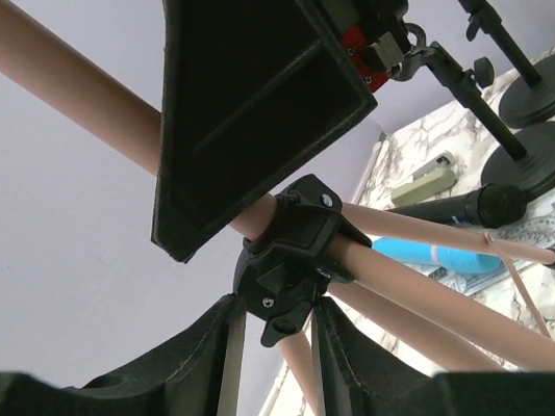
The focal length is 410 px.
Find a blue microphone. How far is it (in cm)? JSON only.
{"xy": [407, 252], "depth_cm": 51.9}
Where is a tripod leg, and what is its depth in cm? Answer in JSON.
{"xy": [428, 299], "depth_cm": 13.3}
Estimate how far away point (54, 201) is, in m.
0.519
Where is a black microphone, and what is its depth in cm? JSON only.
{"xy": [493, 207], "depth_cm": 43.0}
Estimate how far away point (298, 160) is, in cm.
12.7
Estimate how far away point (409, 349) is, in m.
0.465
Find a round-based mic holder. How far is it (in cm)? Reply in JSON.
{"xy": [548, 85], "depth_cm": 49.8}
